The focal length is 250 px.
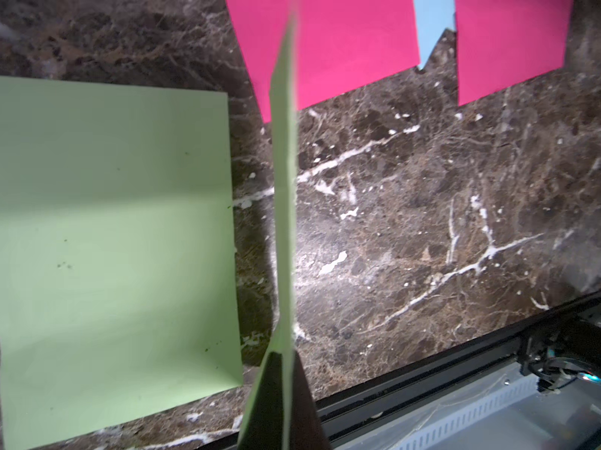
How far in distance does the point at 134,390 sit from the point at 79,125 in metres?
0.177

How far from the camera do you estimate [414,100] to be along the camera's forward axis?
0.231 meters

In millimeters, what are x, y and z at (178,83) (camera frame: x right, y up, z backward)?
(-78, 85, -153)

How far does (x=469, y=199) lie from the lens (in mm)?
290

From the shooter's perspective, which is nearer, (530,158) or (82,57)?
(82,57)

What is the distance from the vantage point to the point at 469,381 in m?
0.365

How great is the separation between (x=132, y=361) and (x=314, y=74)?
239 mm

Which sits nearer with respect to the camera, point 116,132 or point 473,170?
point 116,132

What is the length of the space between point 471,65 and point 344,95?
0.455ft

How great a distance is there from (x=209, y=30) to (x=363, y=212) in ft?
0.572

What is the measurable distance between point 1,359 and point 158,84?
18.7 centimetres

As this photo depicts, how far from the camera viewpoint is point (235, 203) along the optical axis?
184mm

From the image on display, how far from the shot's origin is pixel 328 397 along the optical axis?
10.51 inches

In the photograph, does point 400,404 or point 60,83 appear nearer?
point 60,83

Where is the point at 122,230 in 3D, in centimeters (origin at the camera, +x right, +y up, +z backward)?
(-11.6, -0.4, -15.5)

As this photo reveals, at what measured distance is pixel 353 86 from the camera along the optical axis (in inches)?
7.99

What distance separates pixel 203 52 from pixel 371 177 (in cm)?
15.9

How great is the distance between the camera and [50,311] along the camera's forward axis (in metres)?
0.147

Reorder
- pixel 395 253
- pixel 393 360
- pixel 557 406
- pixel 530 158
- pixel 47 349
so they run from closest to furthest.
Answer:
pixel 47 349, pixel 395 253, pixel 393 360, pixel 530 158, pixel 557 406

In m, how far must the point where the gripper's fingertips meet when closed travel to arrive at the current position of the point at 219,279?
0.109

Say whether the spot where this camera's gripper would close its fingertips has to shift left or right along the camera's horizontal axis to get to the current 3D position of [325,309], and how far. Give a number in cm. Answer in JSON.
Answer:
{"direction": "right", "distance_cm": 3.0}

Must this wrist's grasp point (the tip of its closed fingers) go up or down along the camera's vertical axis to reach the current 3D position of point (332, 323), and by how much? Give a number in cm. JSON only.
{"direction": "down", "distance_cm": 4.0}

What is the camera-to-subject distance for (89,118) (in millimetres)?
136

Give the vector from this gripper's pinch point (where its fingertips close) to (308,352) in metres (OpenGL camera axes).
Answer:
(0.015, -0.065, -0.148)

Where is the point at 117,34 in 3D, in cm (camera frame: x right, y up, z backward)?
(-10.6, 10.3, -13.5)

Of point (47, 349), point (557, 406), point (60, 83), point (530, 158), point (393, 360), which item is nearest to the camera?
point (60, 83)

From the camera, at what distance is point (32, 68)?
0.122 meters
